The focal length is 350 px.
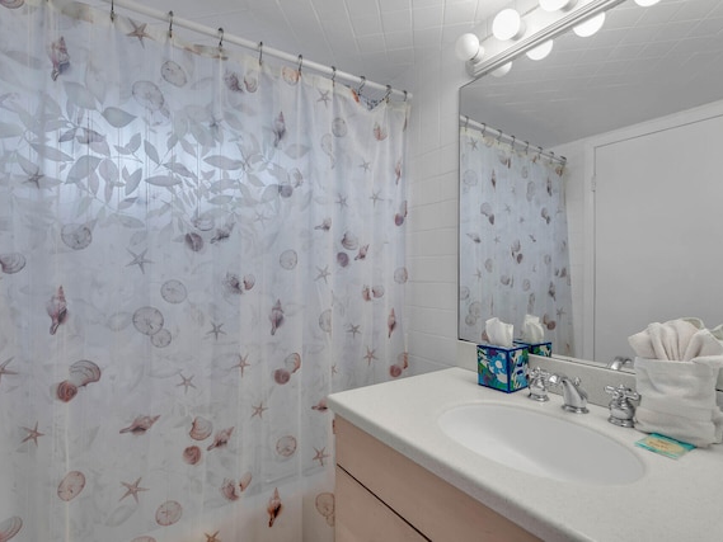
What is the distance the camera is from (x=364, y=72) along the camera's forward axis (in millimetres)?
1731

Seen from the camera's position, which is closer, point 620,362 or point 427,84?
point 620,362

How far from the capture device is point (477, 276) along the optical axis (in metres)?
1.42

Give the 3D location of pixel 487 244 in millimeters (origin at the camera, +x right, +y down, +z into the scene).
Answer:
(492, -104, 1388)

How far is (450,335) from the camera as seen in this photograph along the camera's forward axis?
1.51m

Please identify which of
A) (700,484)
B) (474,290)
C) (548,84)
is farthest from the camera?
(474,290)

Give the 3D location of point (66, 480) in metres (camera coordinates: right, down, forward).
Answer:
(-0.87, 0.62, 1.01)

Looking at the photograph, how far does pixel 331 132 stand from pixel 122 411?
1266mm

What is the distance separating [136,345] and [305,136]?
3.23ft

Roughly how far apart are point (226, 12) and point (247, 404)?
4.87ft

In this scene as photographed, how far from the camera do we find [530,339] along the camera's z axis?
1228 mm

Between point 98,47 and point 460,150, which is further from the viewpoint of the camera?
point 460,150

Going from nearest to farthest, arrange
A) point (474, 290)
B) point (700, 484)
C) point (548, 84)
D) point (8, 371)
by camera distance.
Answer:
1. point (700, 484)
2. point (8, 371)
3. point (548, 84)
4. point (474, 290)

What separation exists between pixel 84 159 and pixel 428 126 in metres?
1.33

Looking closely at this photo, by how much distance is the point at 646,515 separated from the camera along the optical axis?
548 millimetres

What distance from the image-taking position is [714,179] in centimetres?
85

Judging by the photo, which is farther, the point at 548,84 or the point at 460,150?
the point at 460,150

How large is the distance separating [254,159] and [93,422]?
1.01 metres

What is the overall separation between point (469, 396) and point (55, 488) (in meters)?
1.25

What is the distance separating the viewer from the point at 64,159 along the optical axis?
3.32ft

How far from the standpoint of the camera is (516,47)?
48.6 inches

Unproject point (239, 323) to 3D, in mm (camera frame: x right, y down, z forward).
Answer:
(-446, 191, 1271)

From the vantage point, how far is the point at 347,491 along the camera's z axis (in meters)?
0.98
